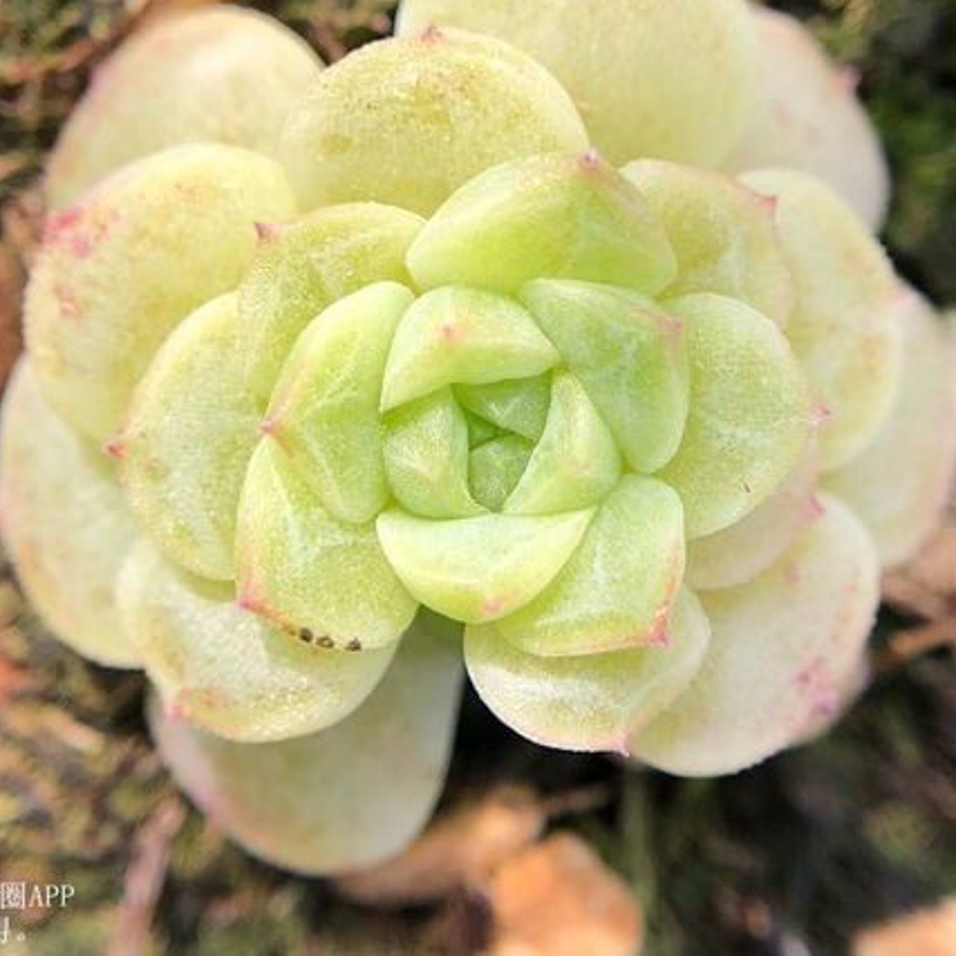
[INFO] the dead leaf on ground near (453,851) depth estimate: 0.145 m
[INFO] direct distance the outer leaf near (598,19)–the dead leaf on ground near (453,851): 0.062 m
